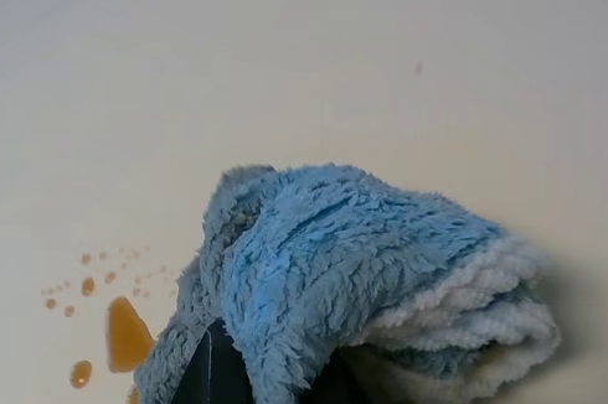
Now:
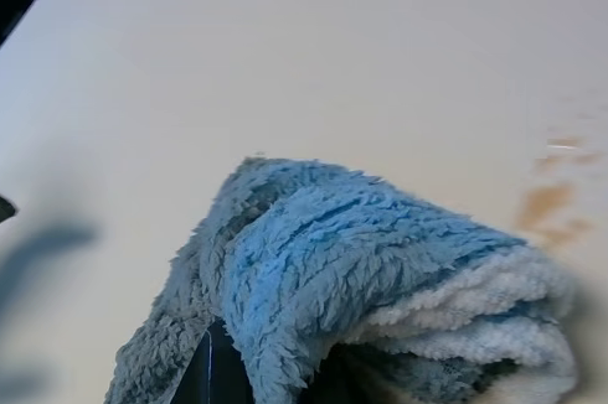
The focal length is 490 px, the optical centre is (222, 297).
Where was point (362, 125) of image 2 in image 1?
[4, 311]
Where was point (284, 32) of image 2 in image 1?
out of view
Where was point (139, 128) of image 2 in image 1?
out of view
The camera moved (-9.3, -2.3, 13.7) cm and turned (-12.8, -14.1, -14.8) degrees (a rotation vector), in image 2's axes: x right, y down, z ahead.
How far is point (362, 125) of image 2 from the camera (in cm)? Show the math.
Match in image 1: (4, 311)
Lens distortion: small
Corrected for the turn = (4, 311) rotated by (12.8, 14.1, 14.8) degrees = (149, 165)
Parallax in x = 149 - 362 = -213 px
Pixels from centre = 149 - 222 = -73 px
Depth = (focal length × move right - pixels from centre × move ahead) / parallax = (490 × (-9.3) - (-73) × 13.7) / (-213) = (-4557 - (-1000.1)) / (-213) = -3556.9 / (-213) = 16.7 cm
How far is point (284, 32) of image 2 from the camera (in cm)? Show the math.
Match in image 1: out of view, so can't triangulate
Depth by eye ≈ 21.8 cm
